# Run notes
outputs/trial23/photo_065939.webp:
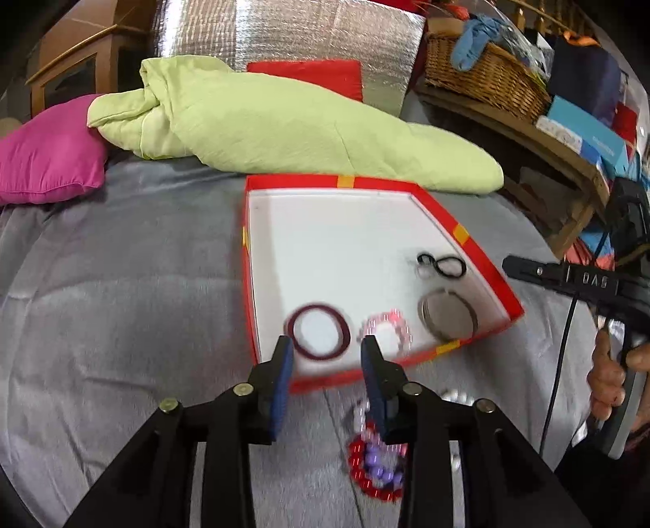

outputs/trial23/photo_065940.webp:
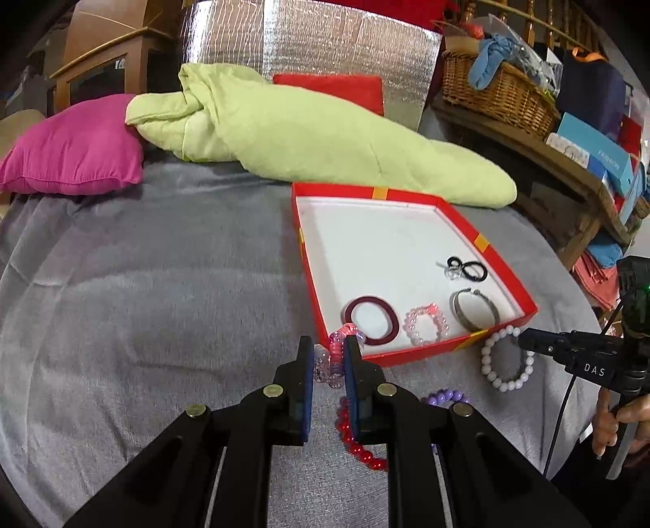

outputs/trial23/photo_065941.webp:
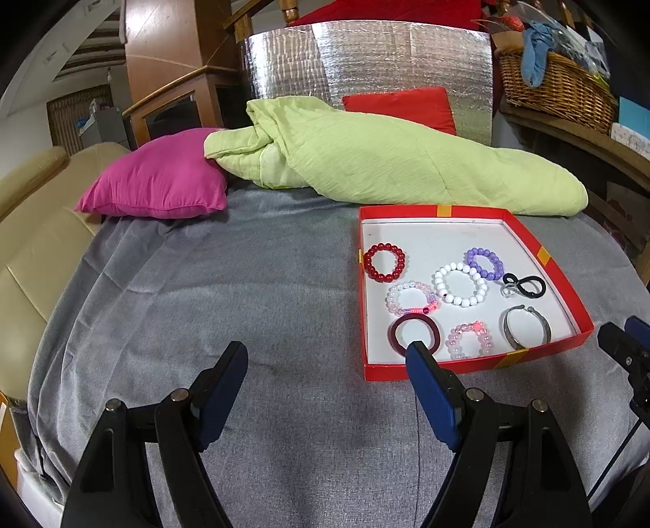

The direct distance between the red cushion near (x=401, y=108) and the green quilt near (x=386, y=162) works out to 57.1 centimetres.
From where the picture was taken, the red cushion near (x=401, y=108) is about 72.5 centimetres away.
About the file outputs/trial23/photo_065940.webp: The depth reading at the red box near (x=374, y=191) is 36.7 centimetres.
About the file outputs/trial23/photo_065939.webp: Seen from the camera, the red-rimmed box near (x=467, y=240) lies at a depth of 28.2 centimetres.
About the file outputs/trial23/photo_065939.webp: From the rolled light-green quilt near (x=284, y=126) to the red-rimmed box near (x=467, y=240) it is 30.4 centimetres.
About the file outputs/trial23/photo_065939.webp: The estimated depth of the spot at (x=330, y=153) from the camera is 36.2 centimetres.
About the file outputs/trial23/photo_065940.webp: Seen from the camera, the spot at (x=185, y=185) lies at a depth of 38.5 centimetres.
